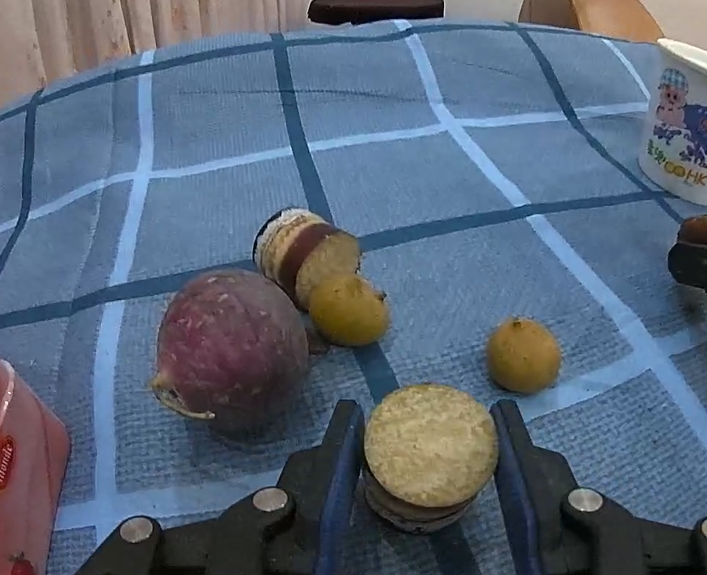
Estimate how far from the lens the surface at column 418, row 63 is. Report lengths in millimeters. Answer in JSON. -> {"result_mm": 316}
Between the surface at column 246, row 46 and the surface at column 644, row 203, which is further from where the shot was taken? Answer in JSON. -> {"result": "surface at column 246, row 46"}
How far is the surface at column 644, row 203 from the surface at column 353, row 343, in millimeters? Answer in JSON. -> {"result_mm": 207}
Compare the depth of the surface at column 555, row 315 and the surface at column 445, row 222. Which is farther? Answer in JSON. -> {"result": "surface at column 445, row 222"}
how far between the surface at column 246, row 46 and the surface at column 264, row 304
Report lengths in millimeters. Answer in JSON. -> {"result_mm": 263}
